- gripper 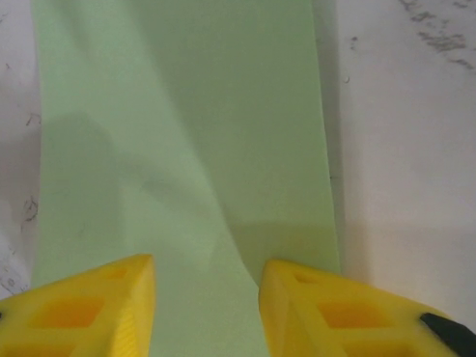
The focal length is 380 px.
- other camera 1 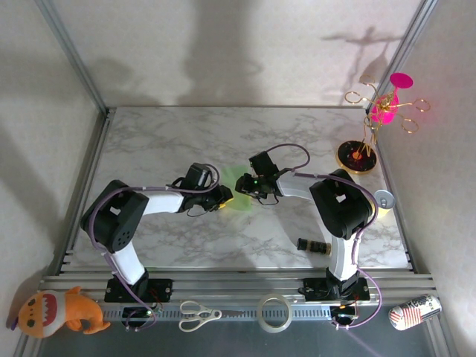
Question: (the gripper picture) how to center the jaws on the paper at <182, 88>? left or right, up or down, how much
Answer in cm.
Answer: 1 cm to the left and 4 cm up

